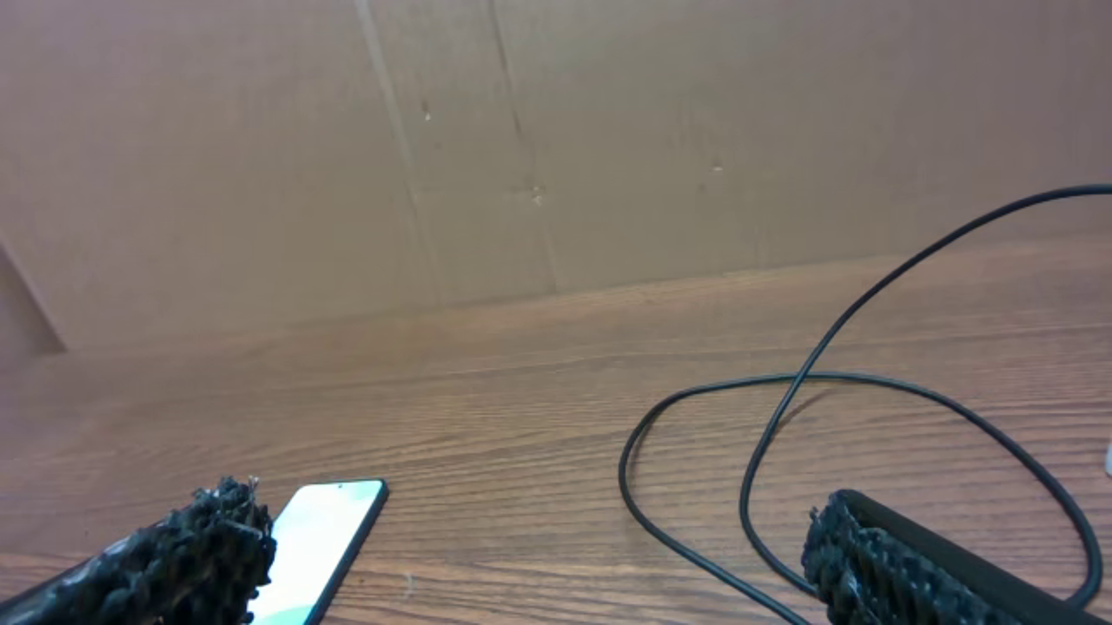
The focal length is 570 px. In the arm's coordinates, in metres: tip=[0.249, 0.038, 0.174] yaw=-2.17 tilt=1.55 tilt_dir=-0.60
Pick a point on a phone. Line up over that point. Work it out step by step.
Phone: pixel (325, 519)
Going straight down, the gripper lands: below the picture
Offset right in the picture ≈ -0.198 m
Offset up in the picture ≈ 0.210 m
Picture right, in the arm's axes = (cos(yaw), sin(yaw)) = (cos(-2.17), sin(-2.17)) = (-0.564, -0.826)
Picture up, in the arm's axes = (-sin(yaw), cos(yaw)) = (0.826, -0.564)
Move = offset right * picture right + offset up * picture up = -0.198 * (-0.564, -0.826) + 0.210 * (0.826, -0.564) = (0.285, 0.045) m
Target = tip + move = (0.249, 0.038) + (0.285, 0.045) = (0.534, 0.083) m
Distance to move = sqrt(0.285^2 + 0.045^2) = 0.289 m
Lined up to begin with (within 0.02 m)? 0.289 >= 0.02, so no
